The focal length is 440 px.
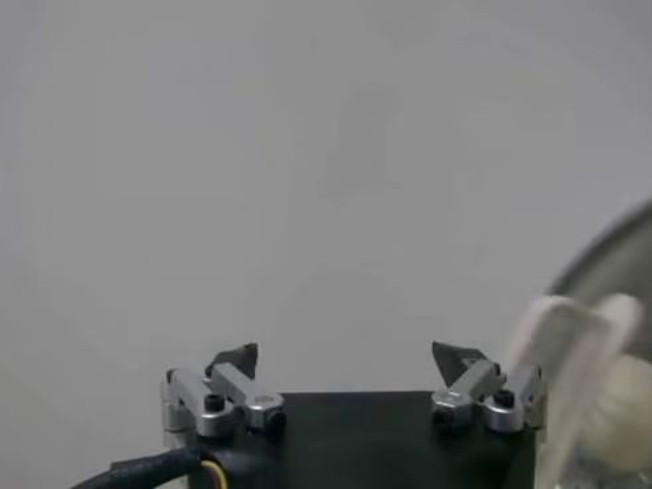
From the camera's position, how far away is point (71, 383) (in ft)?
1.942

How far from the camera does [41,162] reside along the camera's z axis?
1.941 ft

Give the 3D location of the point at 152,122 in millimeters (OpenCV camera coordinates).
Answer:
(-236, -165, 589)

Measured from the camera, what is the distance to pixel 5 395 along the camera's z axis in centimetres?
59.2

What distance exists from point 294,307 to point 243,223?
130mm

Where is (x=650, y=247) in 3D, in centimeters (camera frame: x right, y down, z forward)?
(22.3, 0.2, 29.9)

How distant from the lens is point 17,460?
0.595 m

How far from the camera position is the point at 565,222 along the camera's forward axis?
565mm

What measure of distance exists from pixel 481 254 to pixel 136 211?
46.4 cm

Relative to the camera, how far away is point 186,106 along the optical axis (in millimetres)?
588

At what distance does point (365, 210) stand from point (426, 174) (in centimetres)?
9.2

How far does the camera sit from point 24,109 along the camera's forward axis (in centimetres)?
59.1

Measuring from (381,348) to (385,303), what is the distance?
0.197 ft

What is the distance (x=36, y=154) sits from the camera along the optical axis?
23.29 inches

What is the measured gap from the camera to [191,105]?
0.587 meters

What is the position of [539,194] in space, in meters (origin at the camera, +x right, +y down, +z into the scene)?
(0.277, -0.065, 0.566)

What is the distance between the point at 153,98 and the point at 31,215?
23.3cm

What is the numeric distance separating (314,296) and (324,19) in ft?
1.209
